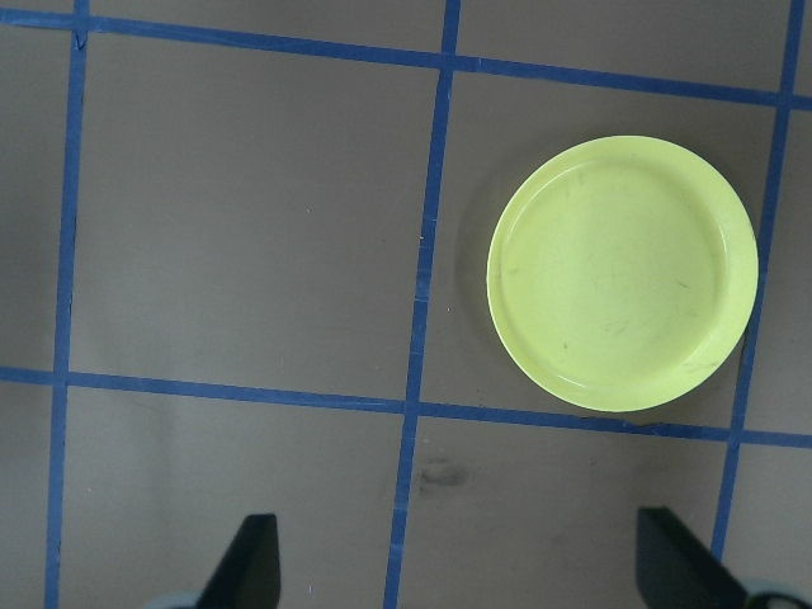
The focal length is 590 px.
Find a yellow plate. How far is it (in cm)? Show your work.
Position in the image: (624, 273)
Opposite edges: (622, 136), (622, 411)
Size in the image = 411 - 136 = 275 px
Real size: about 18.5 cm
Depth = focal length * real size / size in the image = 590 * 18.5 / 275 = 39.7 cm
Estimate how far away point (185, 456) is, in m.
0.411
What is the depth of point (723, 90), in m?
0.398
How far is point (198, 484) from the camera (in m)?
0.414
